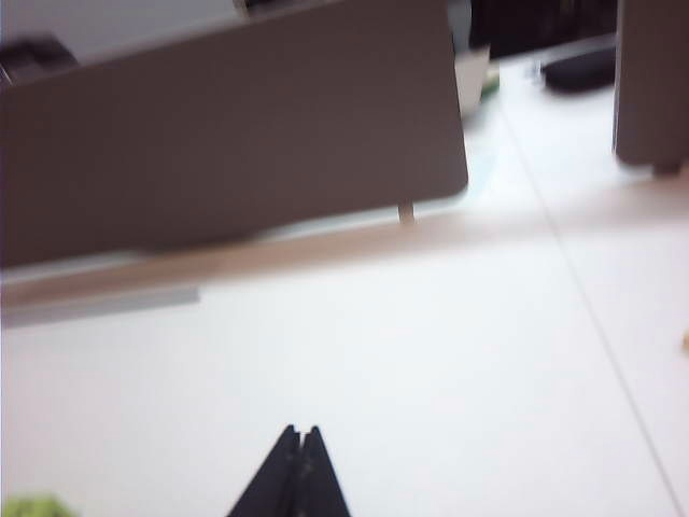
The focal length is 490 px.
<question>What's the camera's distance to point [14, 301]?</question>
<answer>~88.9 centimeters</answer>
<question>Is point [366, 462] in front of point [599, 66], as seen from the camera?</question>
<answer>Yes</answer>
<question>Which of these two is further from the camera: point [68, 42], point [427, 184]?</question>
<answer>Point [68, 42]</answer>
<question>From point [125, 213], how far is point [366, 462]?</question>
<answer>~57.9 centimeters</answer>
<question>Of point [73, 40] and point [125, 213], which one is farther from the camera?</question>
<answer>Point [73, 40]</answer>
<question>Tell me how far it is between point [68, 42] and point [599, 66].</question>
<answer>~208.9 centimeters</answer>
